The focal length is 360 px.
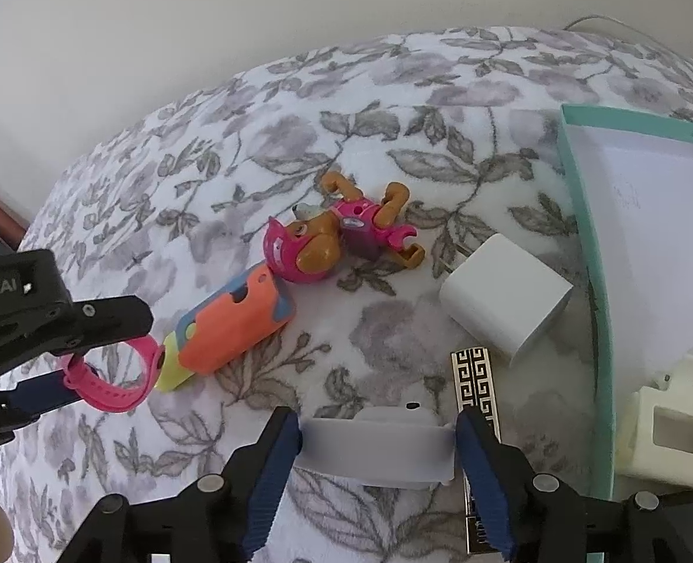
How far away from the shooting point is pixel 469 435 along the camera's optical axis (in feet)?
0.318

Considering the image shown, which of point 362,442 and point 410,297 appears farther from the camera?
point 410,297

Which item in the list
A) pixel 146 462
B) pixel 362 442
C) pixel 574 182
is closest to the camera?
pixel 362 442

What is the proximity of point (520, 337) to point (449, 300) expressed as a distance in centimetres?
3.5

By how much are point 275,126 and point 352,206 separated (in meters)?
0.169

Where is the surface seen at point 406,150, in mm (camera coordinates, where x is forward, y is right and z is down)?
(229, 39, -89)

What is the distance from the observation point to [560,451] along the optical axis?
11.7 cm

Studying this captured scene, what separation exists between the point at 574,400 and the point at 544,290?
0.050 metres

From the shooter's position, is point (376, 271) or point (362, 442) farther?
point (376, 271)

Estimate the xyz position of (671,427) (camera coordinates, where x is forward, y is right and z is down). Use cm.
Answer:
(8.1, 11.7, 4.9)

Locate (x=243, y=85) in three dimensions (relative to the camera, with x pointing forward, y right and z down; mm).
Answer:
(394, -133, -250)

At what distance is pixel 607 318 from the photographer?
10.8cm

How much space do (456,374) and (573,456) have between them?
0.063 meters

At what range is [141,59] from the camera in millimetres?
433

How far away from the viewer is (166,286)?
0.813 feet

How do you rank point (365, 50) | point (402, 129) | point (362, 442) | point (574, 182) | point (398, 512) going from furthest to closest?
point (365, 50) → point (402, 129) → point (574, 182) → point (398, 512) → point (362, 442)

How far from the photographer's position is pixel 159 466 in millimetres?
176

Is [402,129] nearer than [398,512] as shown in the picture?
No

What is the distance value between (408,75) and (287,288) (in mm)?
223

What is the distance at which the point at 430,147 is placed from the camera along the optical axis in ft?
0.736

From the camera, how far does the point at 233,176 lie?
281 mm

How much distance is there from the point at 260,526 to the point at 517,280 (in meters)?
0.125

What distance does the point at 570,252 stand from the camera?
0.157 m
